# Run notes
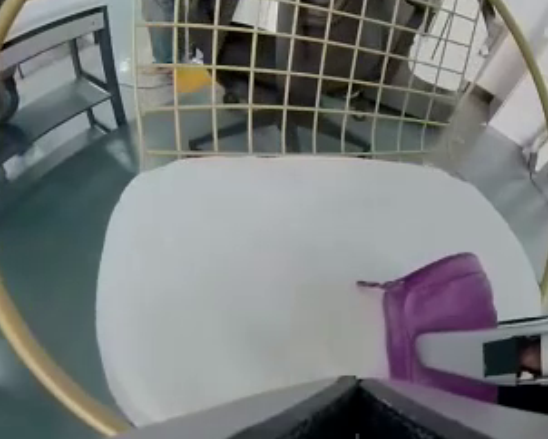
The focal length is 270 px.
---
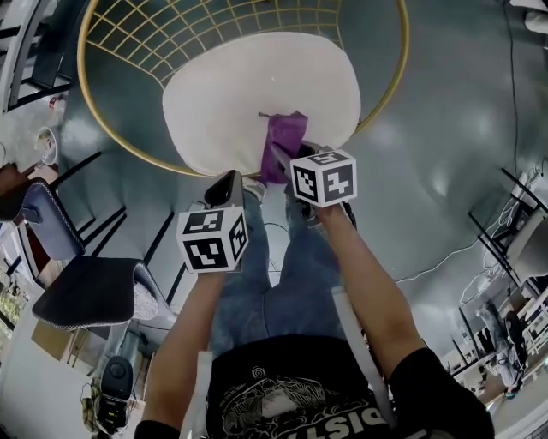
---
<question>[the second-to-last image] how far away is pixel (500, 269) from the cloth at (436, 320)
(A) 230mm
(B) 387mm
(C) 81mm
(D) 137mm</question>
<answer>(D) 137mm</answer>
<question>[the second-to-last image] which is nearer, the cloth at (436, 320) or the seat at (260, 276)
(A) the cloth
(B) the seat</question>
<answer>(A) the cloth</answer>
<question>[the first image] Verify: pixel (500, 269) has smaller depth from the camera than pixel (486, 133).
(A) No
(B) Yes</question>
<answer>(B) Yes</answer>
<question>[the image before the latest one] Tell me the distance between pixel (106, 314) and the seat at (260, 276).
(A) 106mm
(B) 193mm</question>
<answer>(A) 106mm</answer>
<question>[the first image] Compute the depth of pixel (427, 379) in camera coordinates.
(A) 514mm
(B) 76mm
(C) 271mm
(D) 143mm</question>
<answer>(D) 143mm</answer>
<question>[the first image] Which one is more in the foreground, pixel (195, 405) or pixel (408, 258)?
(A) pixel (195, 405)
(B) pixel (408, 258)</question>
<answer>(A) pixel (195, 405)</answer>
